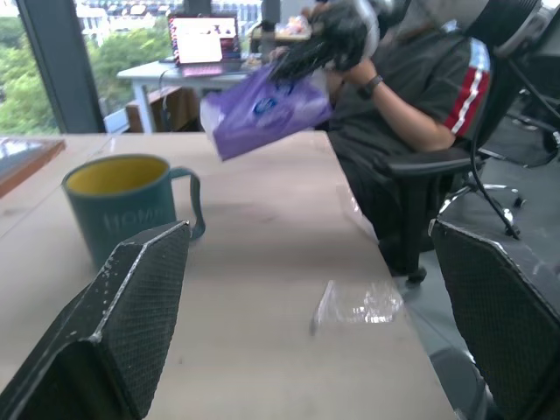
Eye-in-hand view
(1) What's the depth of the spot at pixel (x=47, y=225) in this frame? Answer in centimeters.
Solution: 36.5 centimetres.
(2) Find the real distance, not the image one, between the spot at pixel (x=123, y=203) and the spot at pixel (x=425, y=192). Answer in centimeters.
Solution: 85.2 centimetres.
(3) For the spot at pixel (x=425, y=192) and the spot at pixel (x=122, y=225), whose distance to the camera is larger?
Solution: The spot at pixel (x=425, y=192).
